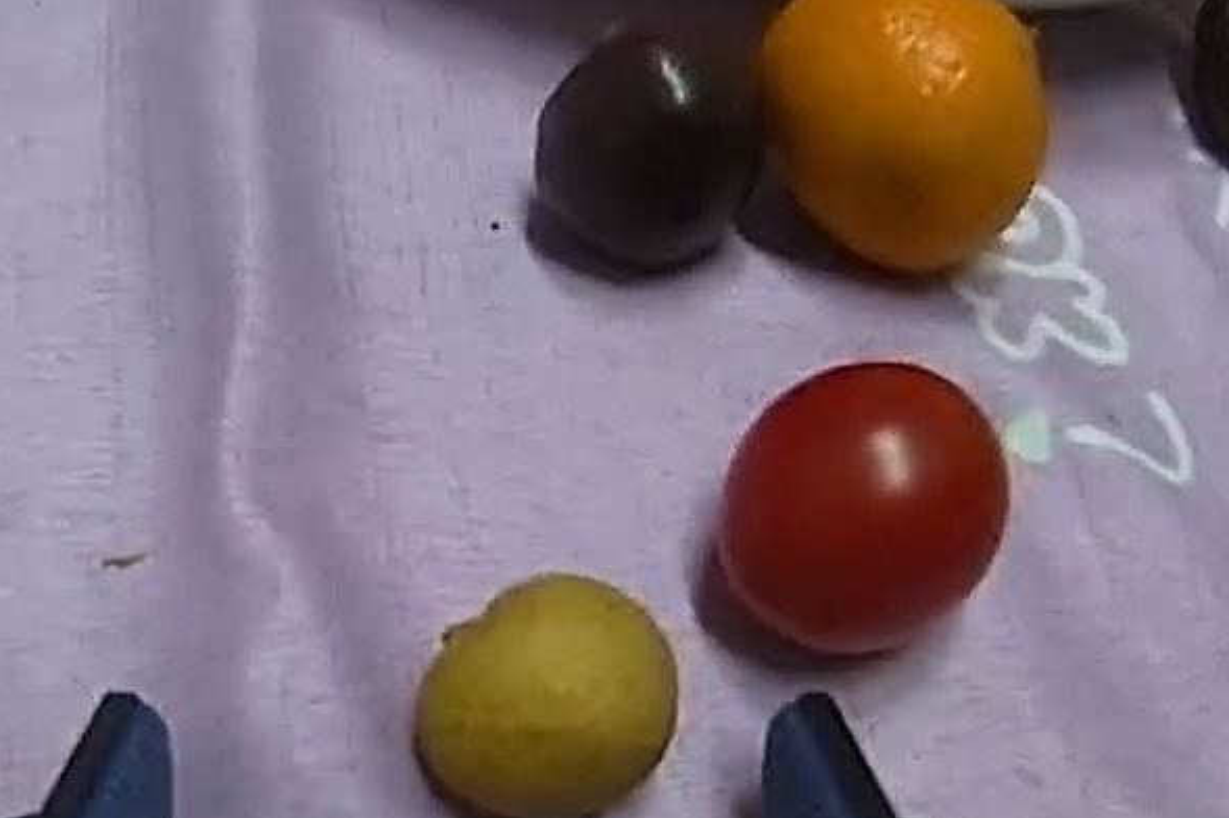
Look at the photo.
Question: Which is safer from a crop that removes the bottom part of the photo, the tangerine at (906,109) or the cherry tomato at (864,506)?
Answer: The tangerine

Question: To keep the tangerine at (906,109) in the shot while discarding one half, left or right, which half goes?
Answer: Left

